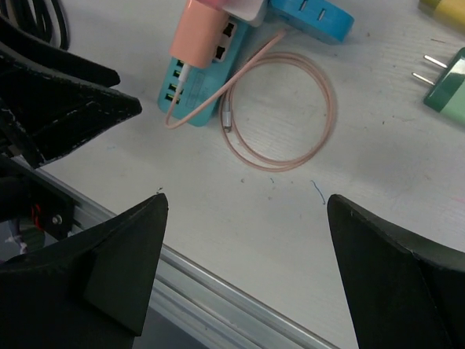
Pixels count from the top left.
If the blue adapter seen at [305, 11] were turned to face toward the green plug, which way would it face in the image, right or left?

right

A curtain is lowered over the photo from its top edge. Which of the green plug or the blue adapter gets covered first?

the blue adapter

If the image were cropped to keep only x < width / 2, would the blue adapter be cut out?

yes

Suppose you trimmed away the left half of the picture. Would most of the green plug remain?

yes

